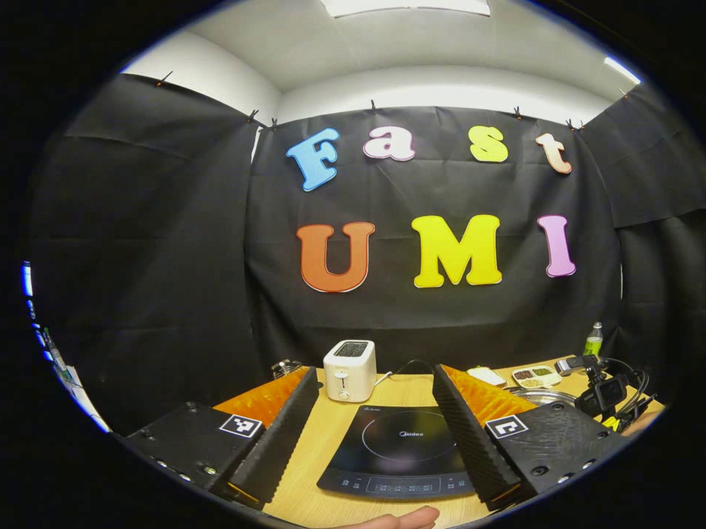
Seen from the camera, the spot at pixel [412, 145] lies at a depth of 36.4 inches.
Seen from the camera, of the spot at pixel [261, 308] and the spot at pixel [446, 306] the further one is the spot at pixel [261, 308].
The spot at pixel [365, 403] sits 22.3 inches from the camera.
